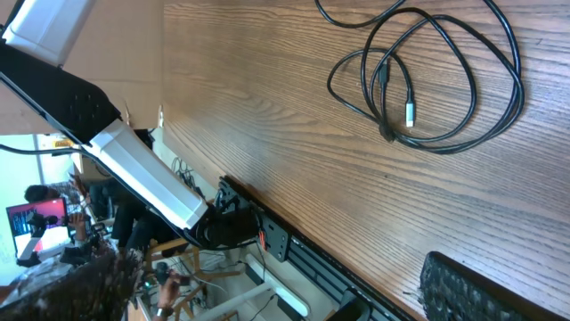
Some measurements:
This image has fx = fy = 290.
**Let me know the depth of pixel [264, 14]. I need it in cm. Return JSON.**
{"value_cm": 51.7}

**Q: distance between pixel [318, 234] and pixel [370, 228]? I need it in cm. Return JSON.**
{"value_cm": 10.6}

**How far away does pixel [351, 76] sit from the point where this was shot? I need it in cm. Return JSON.**
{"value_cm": 40.4}

**Tell me how far into the scene pixel [318, 234] sits, measured from the camera. I need it in cm. Return JSON.**
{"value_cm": 49.5}

**Pixel [82, 80] — depth? I need it in cm. Return JSON.**
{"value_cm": 34.9}

